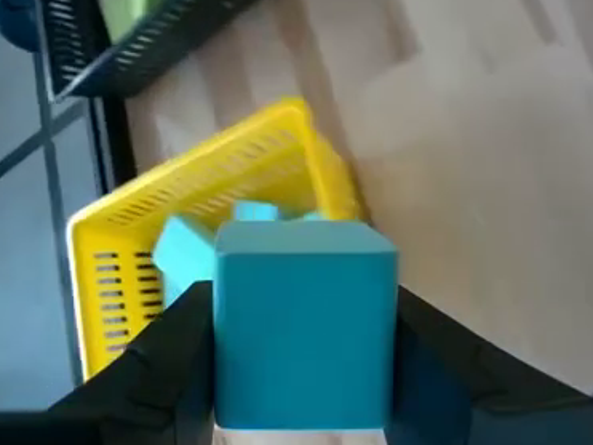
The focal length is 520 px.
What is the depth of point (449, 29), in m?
0.216
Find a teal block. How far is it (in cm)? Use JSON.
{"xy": [306, 274], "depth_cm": 8.0}
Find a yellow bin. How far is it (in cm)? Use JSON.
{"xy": [269, 162], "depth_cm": 23.5}
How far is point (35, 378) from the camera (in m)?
1.910
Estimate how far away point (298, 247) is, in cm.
8.3
